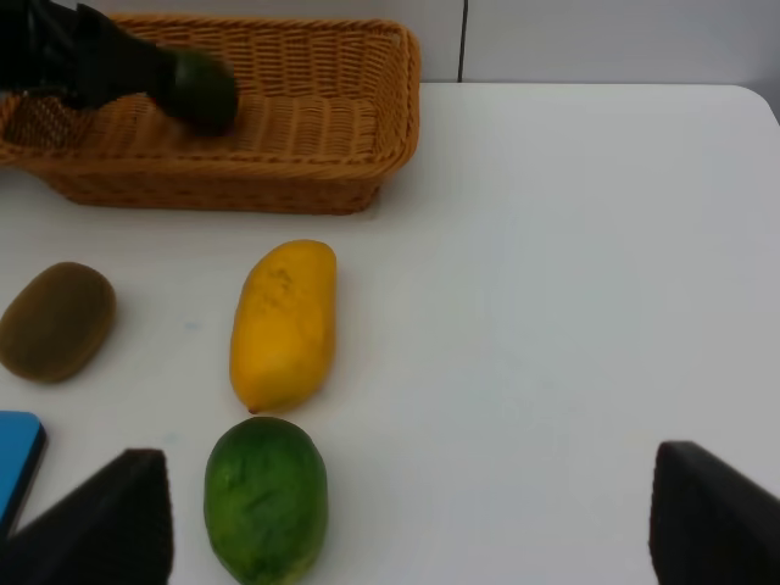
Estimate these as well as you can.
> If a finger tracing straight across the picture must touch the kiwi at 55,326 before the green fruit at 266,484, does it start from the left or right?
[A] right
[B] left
B
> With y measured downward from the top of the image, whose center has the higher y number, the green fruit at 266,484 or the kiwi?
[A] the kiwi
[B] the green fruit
B
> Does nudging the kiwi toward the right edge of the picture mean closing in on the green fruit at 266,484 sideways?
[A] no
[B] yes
B
